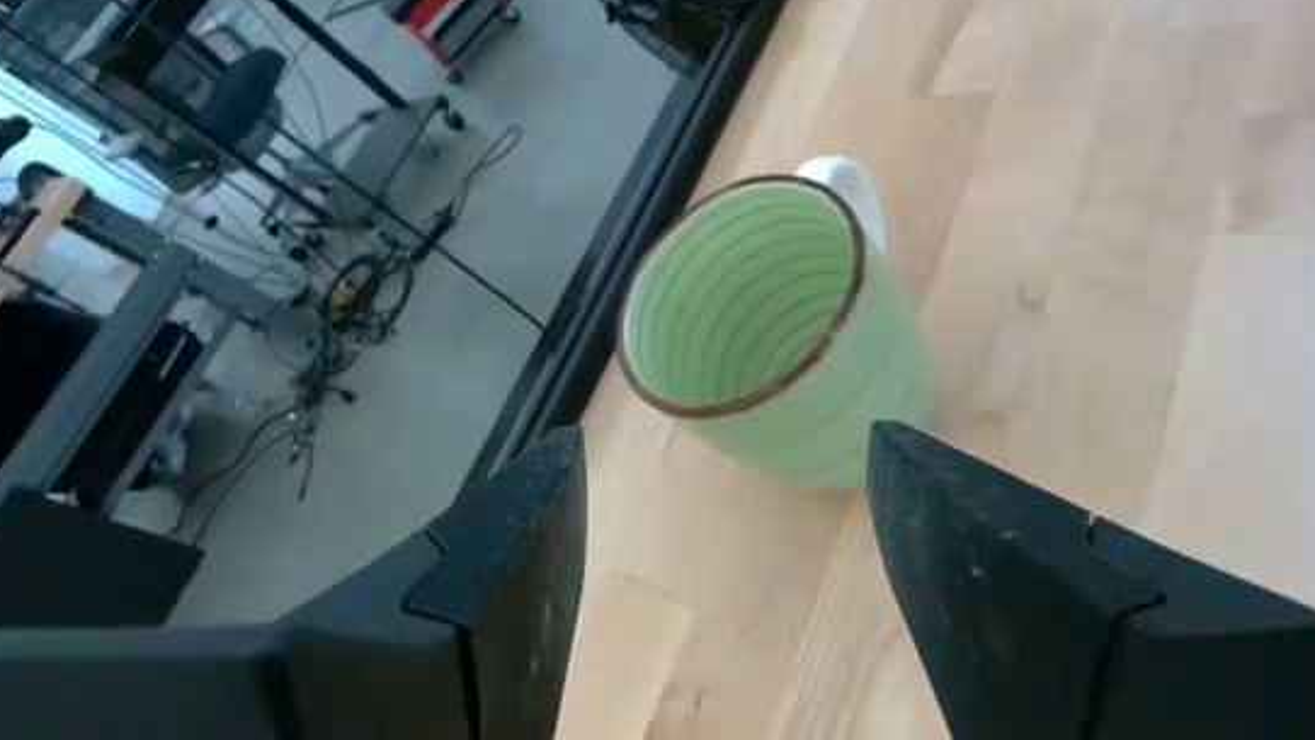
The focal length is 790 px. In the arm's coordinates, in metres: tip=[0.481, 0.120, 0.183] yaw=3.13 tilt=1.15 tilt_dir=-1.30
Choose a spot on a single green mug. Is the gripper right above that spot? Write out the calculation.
Single green mug: pixel (770, 333)
Where the gripper would land: (1030, 731)
Offset right in the picture ≈ -0.044 m
Offset up in the picture ≈ 0.135 m
Picture right, in the arm's axes = (cos(yaw), sin(yaw)) = (cos(3.13), sin(3.13)) = (-1.000, 0.012)
Picture up, in the arm's axes = (-sin(yaw), cos(yaw)) = (-0.012, -1.000)
Move = offset right · picture right + offset up · picture up = -0.044 · (-1.000, 0.012) + 0.135 · (-0.012, -1.000) = (0.042, -0.136) m
Target = tip + move = (0.481, 0.120) + (0.042, -0.136) = (0.523, -0.016) m
Length of the move = √(0.042² + (-0.136)²) = 0.142 m
Lined up (within 0.02 m)? 0.142 ≥ 0.02, so no
